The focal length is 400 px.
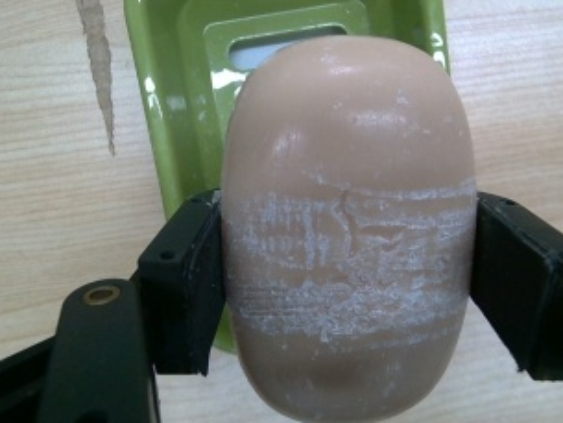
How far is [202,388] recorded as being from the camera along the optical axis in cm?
17.1

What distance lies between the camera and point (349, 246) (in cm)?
7.0

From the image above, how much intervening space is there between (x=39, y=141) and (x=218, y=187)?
0.249 feet

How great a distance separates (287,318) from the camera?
0.245ft

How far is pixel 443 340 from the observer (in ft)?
0.26

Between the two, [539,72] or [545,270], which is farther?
[539,72]

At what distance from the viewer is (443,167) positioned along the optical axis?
7.1 cm

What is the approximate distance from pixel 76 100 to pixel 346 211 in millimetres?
134

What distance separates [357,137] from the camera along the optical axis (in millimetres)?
67

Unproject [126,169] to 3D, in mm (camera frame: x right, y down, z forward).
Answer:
(-60, -17, 160)

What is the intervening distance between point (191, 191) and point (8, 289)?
0.321ft

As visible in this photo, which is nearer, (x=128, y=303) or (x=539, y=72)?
(x=128, y=303)

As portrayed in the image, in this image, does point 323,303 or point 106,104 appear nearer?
point 323,303

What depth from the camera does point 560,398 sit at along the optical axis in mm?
164

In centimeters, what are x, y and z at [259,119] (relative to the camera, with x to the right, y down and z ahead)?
(-0.4, -1.6, 7.0)

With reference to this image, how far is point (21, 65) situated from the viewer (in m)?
0.16

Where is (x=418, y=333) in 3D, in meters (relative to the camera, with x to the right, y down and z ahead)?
(0.026, 0.023, 0.075)

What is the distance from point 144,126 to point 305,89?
0.11 metres

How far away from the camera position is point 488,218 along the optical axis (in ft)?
0.26

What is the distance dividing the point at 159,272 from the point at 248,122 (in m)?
0.03

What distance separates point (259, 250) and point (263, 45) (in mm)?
94
